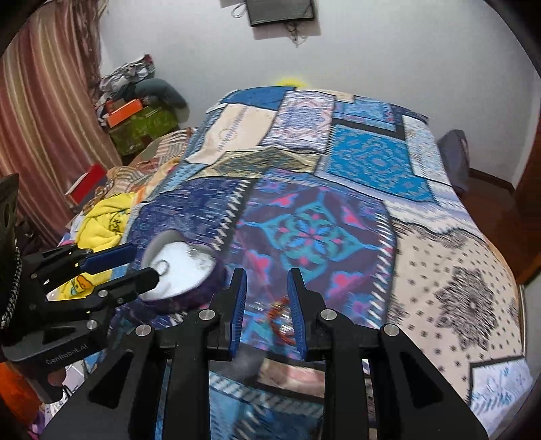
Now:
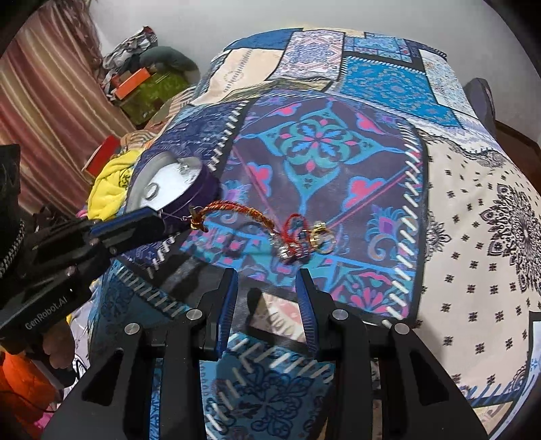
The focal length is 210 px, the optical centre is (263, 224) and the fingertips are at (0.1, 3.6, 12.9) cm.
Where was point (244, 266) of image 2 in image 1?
[249, 338]
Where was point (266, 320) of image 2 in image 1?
[270, 378]
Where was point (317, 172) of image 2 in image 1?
[309, 266]
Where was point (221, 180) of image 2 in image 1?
[225, 262]
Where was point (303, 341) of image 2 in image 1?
[299, 390]
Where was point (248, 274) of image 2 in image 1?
[252, 344]
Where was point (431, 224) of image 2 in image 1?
[393, 305]
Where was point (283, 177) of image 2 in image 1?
[280, 267]
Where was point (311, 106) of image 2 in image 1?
[306, 197]
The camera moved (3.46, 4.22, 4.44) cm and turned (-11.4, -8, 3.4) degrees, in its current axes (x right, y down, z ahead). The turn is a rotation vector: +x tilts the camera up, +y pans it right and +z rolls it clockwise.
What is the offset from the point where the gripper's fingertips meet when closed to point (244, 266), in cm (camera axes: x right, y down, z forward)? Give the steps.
Same point in image 1: (249, 338)
Lens distortion: large, but it mostly cancels out here
With the camera's turn undone = (249, 338) rotated by (11.4, 8, -3.4) degrees = (283, 288)
Parallax in x = 283 - 244 = 39 px
Pixels from centre = 283 - 263 = 20 px
Depth = (focal length * move right - pixels from centre * move ahead) / parallax = (210 * 3.46 - 20 * 4.44) / 39 = (726.6 - 88.8) / 39 = 637.8 / 39 = 16.4 cm
Right of the camera = (x - centre x) * depth / focal length = (244 - 263) * 16.4 / 210 = -1.5 cm
Down from the camera = (y - centre y) * depth / focal length = (266 - 224) * 16.4 / 210 = 3.3 cm
From the fingertips = (right, down, depth) - fingertips = (-1.5, 3.3, 16.4) - (0.1, 3.6, 12.9) = (-1.6, -0.3, 3.5) cm
Between the fingers? no
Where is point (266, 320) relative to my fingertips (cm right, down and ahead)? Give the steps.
Same point in image 1: (270, 378)
Lens distortion: too large to triangulate
Depth ~ 13.2 cm
Right of the camera ~ 0.2 cm
Down from the camera ~ 6.5 cm
From the fingertips = (right, down, depth) - fingertips = (0.2, 6.5, 13.2) - (0.1, 3.6, 12.9) = (0.1, 2.9, 0.3) cm
Between the fingers? no
